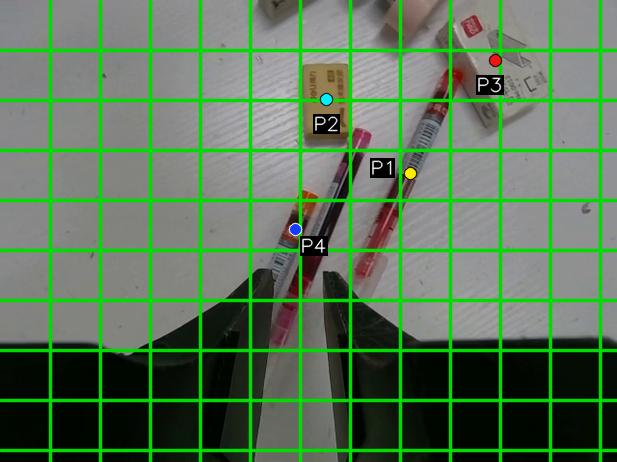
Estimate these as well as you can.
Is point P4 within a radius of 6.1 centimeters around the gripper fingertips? yes
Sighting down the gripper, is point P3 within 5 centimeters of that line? no
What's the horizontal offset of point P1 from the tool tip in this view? Something like 5.3 centimeters to the right.
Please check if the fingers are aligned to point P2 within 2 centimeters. no
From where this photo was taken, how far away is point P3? Approximately 17.6 centimeters.
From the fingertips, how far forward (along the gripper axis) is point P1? Approximately 5.5 centimeters.
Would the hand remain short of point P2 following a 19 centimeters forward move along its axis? no
